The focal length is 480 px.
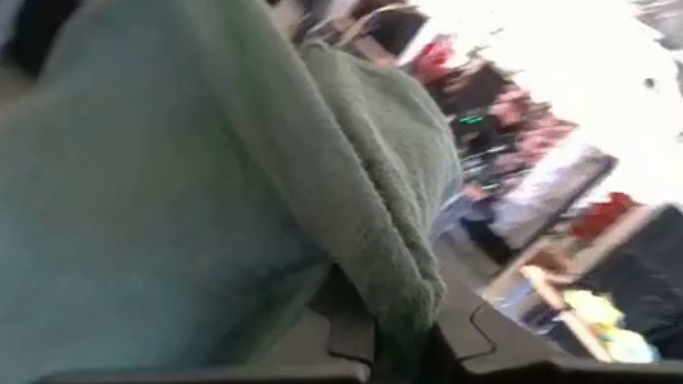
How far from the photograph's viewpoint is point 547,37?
3.865 meters

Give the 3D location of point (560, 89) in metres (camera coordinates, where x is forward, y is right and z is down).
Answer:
(3.894, 1.766, -0.824)

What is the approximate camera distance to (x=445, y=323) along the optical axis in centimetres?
6.8

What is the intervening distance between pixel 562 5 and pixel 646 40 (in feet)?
2.325

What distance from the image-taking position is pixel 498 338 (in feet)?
0.209

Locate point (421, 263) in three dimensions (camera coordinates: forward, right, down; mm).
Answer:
(83, 14, 12)

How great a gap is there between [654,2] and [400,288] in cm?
460.7

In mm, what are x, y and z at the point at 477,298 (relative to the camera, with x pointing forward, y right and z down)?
(74, 21, 16)

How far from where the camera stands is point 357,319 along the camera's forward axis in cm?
6.9

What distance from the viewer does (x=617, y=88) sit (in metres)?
3.859

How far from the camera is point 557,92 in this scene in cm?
389.4

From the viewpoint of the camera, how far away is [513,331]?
0.066 metres

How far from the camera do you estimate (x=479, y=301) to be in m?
0.074

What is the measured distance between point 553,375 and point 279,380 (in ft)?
0.071

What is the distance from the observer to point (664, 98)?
3.819 metres
